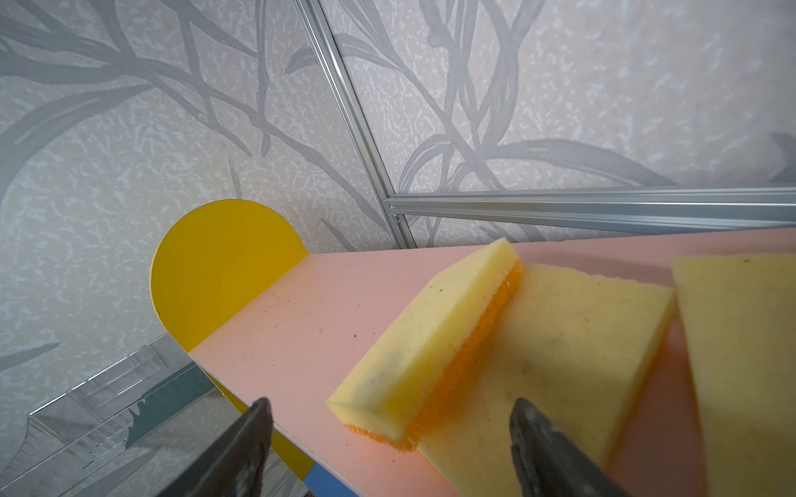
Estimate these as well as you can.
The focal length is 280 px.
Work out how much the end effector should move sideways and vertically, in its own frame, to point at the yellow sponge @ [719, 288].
13.9 cm to the right and 2.2 cm up

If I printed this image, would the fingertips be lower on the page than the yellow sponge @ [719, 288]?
Yep

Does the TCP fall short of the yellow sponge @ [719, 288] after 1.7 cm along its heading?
Yep

